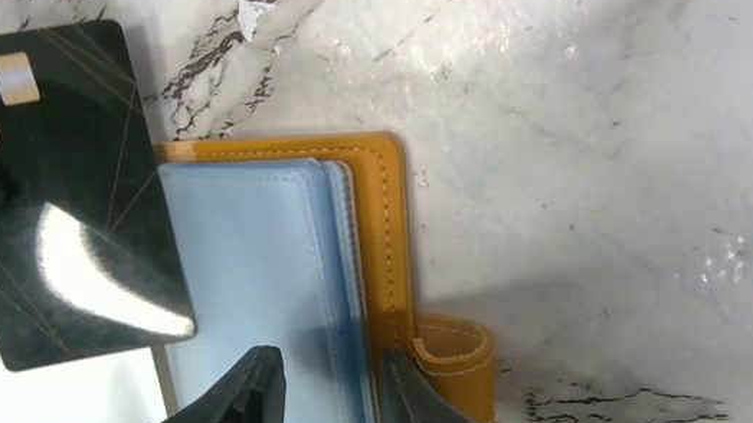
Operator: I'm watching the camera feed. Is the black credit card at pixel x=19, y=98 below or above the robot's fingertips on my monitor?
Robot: above
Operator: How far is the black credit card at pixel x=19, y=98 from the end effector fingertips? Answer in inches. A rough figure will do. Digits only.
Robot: 4
